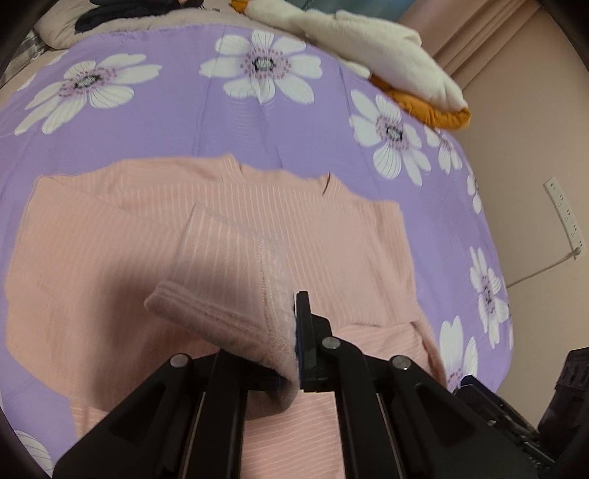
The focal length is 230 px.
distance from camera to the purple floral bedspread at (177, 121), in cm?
Depth: 20.7 cm.
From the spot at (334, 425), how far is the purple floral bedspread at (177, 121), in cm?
The distance is about 33.4 cm.
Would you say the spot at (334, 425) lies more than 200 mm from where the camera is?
no
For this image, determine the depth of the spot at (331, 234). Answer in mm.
I'd estimate 221 mm.
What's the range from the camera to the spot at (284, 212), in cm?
20.6 cm or so.
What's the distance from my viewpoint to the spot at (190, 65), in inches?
Approximately 10.6 in.
